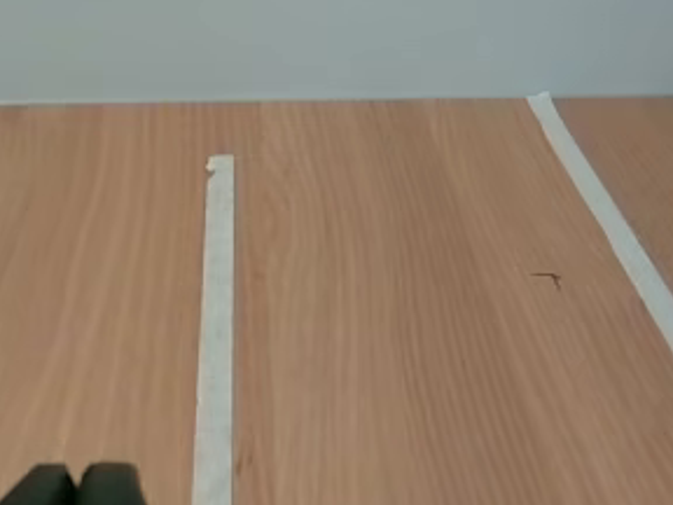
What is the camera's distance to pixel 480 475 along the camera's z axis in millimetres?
285

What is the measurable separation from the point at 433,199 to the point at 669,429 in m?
0.14

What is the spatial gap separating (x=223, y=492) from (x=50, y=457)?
0.184ft

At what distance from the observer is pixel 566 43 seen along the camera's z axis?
47.8 cm

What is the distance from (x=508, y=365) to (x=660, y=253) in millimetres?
99

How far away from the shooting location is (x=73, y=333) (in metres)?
0.32

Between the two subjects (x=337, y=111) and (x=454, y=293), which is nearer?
(x=454, y=293)

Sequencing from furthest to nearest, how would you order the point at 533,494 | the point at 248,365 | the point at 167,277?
the point at 167,277 → the point at 248,365 → the point at 533,494

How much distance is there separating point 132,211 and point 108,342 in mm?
86

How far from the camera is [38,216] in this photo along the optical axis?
0.38 metres

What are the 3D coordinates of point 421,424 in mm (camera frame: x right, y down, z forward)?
(27, 56, 301)

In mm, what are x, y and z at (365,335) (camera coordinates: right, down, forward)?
(10, 30, 333)

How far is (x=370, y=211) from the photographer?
40.0 cm

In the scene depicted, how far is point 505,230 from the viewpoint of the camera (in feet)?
1.29

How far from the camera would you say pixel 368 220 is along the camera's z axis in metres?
0.39

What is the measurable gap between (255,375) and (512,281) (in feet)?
0.37

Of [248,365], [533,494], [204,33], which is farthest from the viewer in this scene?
[204,33]

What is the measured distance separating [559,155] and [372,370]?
0.581 feet

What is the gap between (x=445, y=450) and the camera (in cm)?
29.2

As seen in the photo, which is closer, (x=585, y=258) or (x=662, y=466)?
(x=662, y=466)

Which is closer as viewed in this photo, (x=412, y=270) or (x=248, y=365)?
(x=248, y=365)

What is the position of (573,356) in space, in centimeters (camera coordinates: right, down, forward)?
(8.1, 3.6, 33.3)

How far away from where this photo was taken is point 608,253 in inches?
15.11
